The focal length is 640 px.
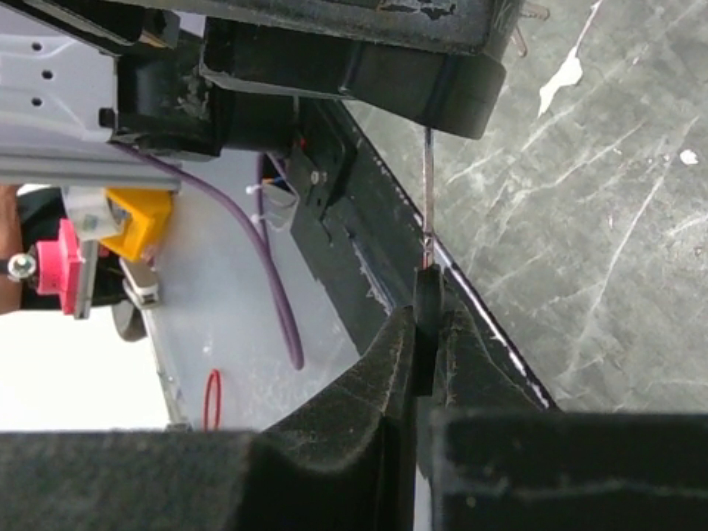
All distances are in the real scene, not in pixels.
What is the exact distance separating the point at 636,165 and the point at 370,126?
0.23 metres

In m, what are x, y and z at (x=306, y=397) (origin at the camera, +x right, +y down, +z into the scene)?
(-0.037, 0.109, 0.551)

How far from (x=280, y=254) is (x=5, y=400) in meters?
2.76

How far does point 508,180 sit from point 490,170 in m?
0.02

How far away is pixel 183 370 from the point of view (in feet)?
2.85

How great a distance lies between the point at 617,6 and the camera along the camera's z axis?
267 millimetres

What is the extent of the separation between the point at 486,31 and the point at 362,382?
5.9 centimetres

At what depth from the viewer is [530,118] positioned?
0.32m

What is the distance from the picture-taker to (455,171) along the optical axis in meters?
0.37

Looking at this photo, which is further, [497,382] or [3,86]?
[3,86]

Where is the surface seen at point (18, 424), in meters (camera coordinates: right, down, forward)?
(-1.330, 0.635, 2.855)

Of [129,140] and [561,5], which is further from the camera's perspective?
[129,140]

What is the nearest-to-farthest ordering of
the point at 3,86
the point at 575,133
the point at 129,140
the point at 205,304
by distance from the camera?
the point at 575,133, the point at 3,86, the point at 129,140, the point at 205,304

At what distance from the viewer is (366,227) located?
459mm

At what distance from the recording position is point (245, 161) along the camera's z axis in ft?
2.13

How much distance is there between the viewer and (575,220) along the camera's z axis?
29.2cm

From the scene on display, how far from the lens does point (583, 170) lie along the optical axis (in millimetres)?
287

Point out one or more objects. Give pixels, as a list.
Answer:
- key [427,192]
